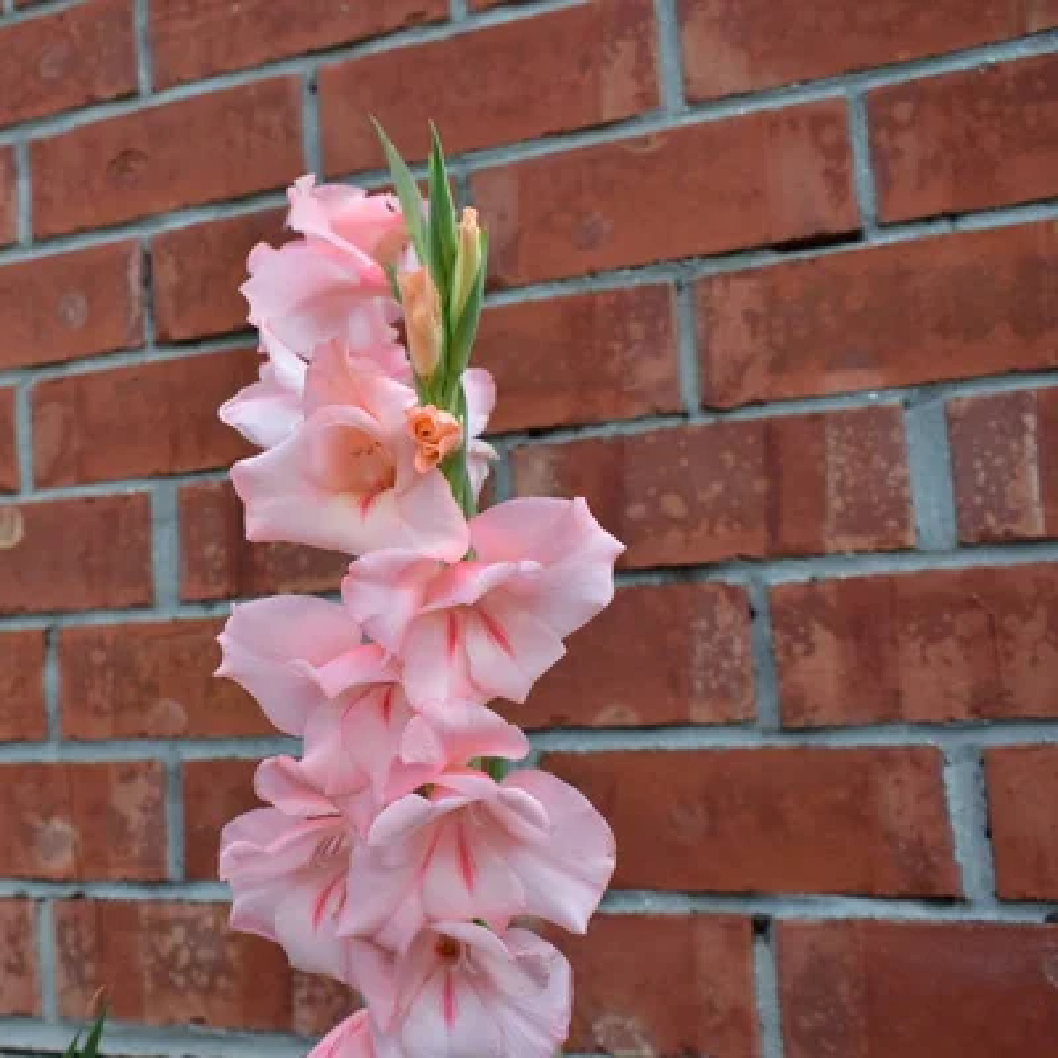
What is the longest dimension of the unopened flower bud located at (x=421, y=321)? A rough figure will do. 4 centimeters
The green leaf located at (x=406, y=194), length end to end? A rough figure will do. 6 centimeters
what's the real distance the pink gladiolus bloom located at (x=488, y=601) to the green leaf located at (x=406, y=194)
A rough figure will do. 16 centimeters
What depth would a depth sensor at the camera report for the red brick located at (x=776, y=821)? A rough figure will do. 121 centimeters
